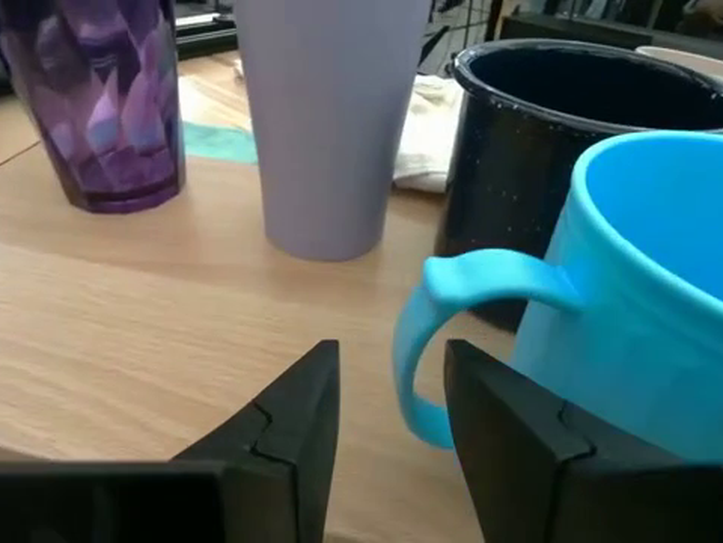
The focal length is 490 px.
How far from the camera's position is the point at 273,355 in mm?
181

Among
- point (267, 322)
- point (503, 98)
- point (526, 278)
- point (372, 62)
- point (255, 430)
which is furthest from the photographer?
point (267, 322)

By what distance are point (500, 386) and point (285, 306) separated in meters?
0.131

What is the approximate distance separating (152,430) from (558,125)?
153 millimetres

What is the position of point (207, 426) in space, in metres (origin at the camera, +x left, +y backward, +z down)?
(0.050, -0.156, 0.050)

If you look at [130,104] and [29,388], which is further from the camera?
[130,104]

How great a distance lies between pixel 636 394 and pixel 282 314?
0.137 m

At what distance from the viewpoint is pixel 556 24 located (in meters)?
2.169

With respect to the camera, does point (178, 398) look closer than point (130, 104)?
Yes

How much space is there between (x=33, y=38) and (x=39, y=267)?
0.092 metres

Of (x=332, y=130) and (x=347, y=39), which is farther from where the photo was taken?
(x=332, y=130)

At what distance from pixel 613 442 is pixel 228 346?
14.4 cm

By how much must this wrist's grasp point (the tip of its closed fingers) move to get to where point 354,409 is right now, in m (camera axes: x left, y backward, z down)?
(0.011, -0.056, 0.027)

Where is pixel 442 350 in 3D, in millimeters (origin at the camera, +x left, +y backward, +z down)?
(-31, -189, 30)

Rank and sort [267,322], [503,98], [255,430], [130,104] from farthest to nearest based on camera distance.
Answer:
[130,104] > [267,322] > [503,98] > [255,430]

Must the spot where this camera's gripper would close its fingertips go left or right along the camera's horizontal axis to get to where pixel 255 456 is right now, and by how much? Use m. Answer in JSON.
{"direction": "left", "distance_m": 0.021}

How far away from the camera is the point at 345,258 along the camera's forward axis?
0.228 m

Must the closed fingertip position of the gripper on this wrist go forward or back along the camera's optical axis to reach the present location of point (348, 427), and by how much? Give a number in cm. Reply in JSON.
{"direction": "forward", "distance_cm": 5.0}

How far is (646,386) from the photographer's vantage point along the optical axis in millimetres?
86

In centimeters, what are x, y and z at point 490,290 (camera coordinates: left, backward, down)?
(-2.4, -9.1, 0.3)

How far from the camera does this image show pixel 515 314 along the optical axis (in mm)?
190

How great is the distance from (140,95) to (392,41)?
0.121 metres

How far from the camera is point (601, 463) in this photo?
0.058 metres

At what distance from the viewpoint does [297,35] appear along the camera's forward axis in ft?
0.532

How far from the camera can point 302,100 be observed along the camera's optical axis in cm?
17.8

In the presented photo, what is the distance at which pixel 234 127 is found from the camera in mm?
438

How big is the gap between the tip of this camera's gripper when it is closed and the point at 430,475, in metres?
0.059
